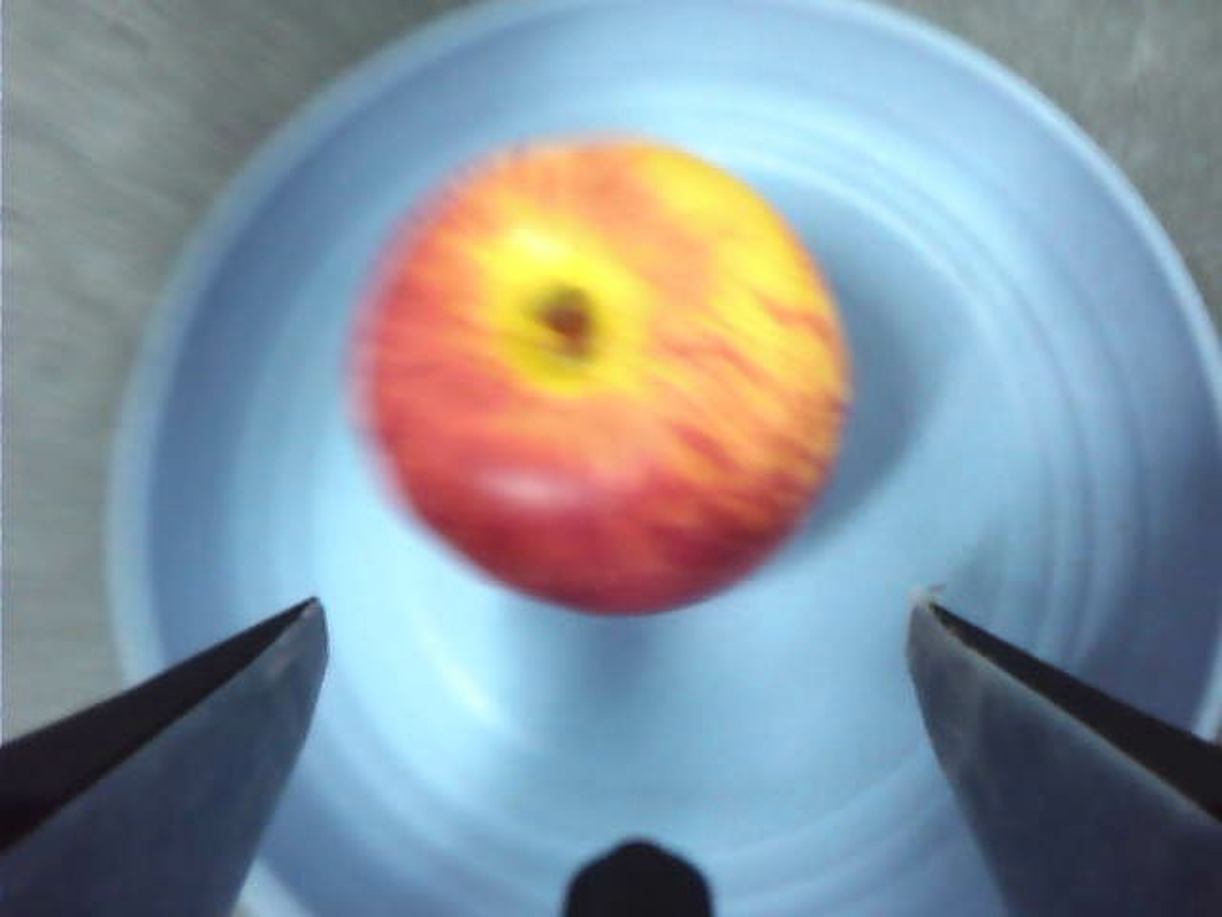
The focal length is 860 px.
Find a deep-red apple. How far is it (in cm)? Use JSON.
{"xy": [602, 373], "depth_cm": 10.6}
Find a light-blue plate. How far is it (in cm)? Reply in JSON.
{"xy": [1012, 287], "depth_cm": 17.1}
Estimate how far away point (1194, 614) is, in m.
0.157
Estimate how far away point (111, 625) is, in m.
0.187
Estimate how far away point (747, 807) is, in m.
0.161
